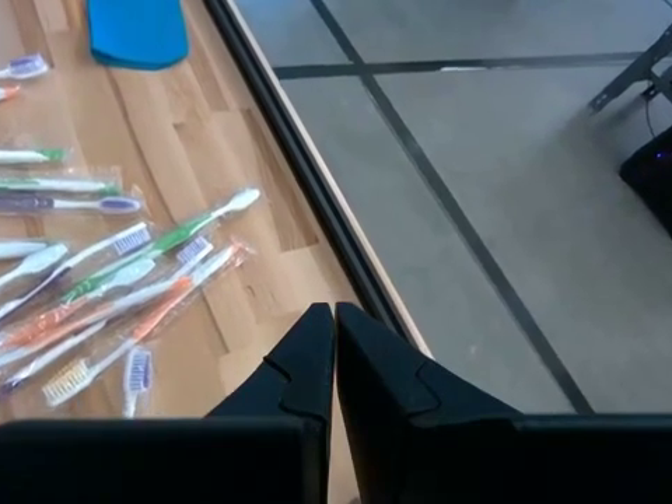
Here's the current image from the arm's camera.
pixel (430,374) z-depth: 2.8 inches.
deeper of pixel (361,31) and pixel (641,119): Pixel (641,119).
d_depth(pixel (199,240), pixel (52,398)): 3.7 inches.
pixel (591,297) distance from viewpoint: 74.3 inches.
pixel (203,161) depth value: 16.7 inches.
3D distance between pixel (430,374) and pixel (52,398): 11.5 inches.
